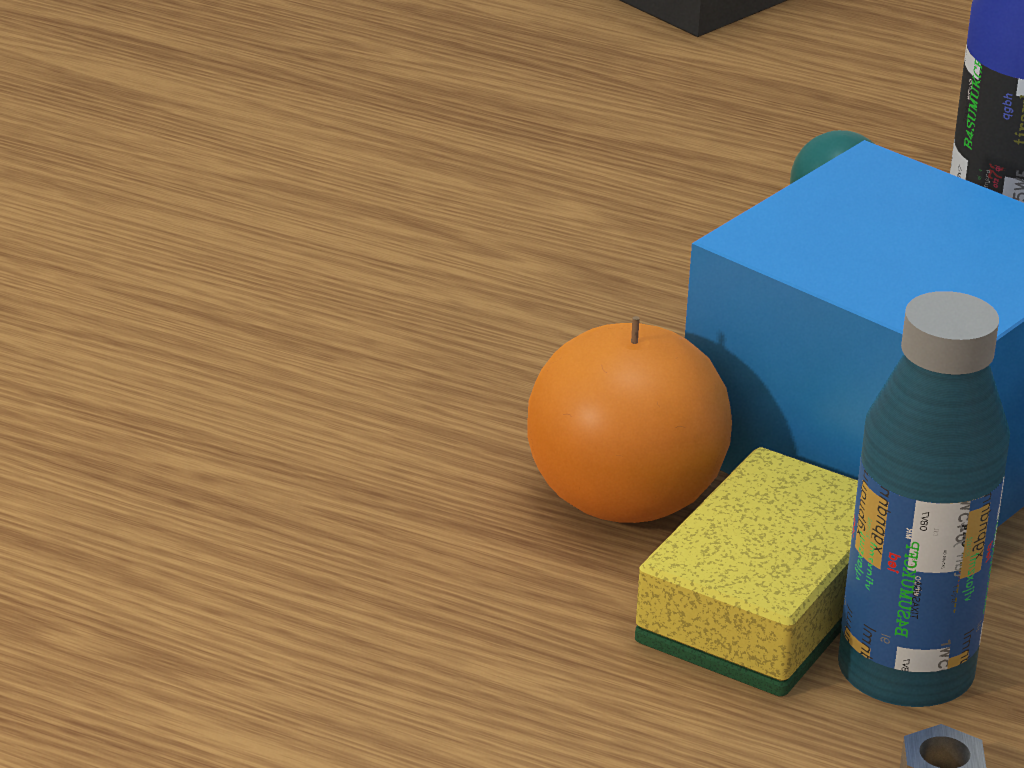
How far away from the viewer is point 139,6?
1.47 meters

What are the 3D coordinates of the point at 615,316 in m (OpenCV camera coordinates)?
(0.042, -0.028, 1.242)

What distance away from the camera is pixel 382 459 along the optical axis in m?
1.15

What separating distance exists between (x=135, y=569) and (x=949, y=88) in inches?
20.61

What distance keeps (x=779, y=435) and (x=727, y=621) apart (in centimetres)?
11.3

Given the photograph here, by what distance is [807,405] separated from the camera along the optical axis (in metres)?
1.11

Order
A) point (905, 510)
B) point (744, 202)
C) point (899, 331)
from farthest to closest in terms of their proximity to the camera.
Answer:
point (744, 202)
point (899, 331)
point (905, 510)

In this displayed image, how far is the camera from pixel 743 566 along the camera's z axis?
41.01 inches

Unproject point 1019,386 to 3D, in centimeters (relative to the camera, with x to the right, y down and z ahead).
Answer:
(18.2, 0.1, 109.1)

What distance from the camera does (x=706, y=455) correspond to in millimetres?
1090

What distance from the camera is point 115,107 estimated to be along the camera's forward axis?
138.2cm

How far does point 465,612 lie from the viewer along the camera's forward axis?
1.07 meters

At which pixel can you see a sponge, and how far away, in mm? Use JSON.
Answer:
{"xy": [754, 574], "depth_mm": 1038}

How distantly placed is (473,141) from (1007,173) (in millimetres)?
256

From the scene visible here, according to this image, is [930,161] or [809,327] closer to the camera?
[809,327]

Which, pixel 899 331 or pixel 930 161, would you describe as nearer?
pixel 899 331

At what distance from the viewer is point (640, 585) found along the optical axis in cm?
104.4

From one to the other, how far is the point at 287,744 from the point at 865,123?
51.3cm
